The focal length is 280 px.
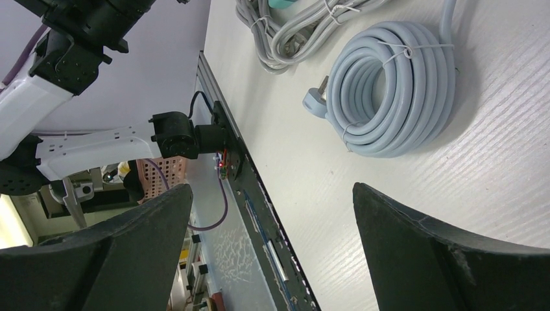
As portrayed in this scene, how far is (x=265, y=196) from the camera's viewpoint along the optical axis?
1.567 ft

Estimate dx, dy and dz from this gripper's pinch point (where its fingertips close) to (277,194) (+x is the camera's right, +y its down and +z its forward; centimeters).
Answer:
(0.8, 4.3, 29.0)

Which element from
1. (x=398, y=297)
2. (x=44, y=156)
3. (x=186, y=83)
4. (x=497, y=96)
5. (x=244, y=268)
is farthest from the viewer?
(x=186, y=83)

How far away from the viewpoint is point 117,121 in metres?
0.836

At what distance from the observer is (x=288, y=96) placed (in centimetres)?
39.3

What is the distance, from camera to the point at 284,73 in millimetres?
398

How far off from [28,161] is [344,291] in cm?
52.5

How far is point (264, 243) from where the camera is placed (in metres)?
0.483

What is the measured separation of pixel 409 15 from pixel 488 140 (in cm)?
11.5

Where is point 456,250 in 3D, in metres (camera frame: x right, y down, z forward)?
(0.043, 0.022, 0.065)

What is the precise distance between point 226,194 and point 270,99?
0.983 feet

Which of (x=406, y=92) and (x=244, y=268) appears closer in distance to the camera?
(x=406, y=92)

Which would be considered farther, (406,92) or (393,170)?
(393,170)

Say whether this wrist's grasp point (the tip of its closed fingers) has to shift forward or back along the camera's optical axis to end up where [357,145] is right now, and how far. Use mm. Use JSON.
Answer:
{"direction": "forward", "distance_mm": 82}

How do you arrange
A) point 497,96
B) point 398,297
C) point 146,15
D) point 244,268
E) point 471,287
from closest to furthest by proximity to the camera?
point 471,287, point 398,297, point 497,96, point 244,268, point 146,15

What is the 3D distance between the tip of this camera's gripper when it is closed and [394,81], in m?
0.117

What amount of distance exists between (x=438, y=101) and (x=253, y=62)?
35.7 centimetres

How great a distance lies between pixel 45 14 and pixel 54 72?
71mm

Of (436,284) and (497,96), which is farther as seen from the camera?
(497,96)

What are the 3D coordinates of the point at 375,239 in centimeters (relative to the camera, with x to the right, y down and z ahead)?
(4.2, 3.4, 11.6)

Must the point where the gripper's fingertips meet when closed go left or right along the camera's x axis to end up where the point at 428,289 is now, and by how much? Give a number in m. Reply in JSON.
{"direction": "right", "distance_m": 0.044}

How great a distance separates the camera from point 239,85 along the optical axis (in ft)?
1.794

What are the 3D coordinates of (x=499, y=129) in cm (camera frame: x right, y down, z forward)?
(14.3, -1.7, 17.6)

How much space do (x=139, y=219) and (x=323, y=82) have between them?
27.2 centimetres

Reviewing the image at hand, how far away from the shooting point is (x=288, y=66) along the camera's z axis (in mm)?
372

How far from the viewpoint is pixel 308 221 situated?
14.56 inches

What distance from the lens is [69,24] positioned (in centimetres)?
33.0
